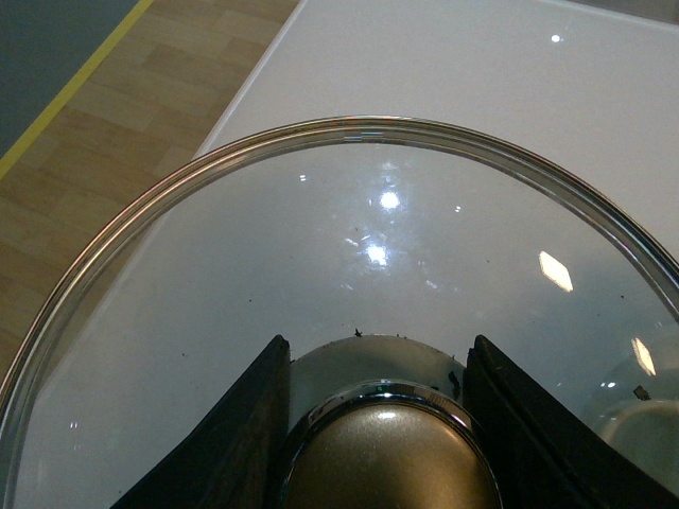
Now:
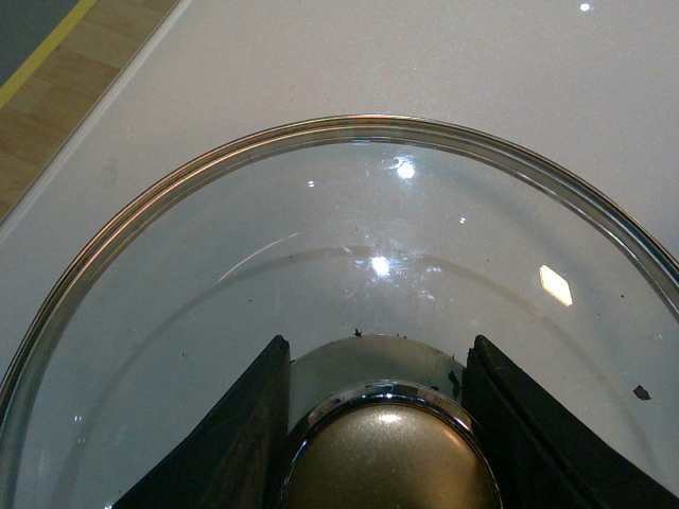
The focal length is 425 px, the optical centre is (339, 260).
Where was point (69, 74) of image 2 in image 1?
[76, 131]
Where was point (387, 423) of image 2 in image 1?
moved
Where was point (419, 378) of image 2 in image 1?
on the gripper
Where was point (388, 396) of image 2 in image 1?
moved
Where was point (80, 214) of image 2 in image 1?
[135, 323]
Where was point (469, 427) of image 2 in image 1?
on the gripper
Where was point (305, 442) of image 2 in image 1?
moved
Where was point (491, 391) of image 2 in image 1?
on the gripper
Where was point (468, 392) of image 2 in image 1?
on the gripper
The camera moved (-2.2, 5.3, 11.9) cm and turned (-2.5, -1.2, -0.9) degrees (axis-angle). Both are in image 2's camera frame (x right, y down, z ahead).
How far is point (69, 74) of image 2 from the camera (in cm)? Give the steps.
Match in image 1: (76, 131)
Lens distortion: small
With the camera's turn undone = (76, 131) rotated by (2.5, 1.2, 0.9) degrees = (87, 108)
Parallax in y = 108 - 74 = 34 px
Pixels from centre = 108 - 260 = -152 px
Depth = (focal length * move down - pixels from centre * move ahead) / parallax = (425 * 5.3 - (-152) * 11.9) / 34 = (2252.5 - (-1808.8)) / 34 = 4061.3 / 34 = 119.5 cm
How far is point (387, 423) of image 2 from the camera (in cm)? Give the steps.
Match in image 1: it moved, so can't triangulate
Depth ~ 7.7 cm
